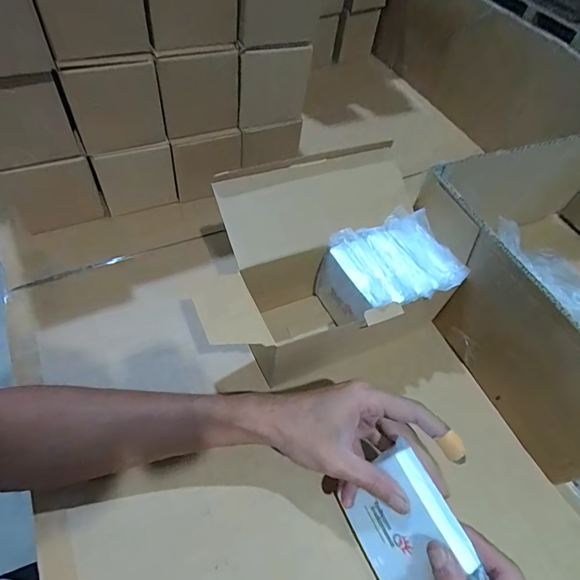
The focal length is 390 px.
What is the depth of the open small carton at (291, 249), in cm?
41.9
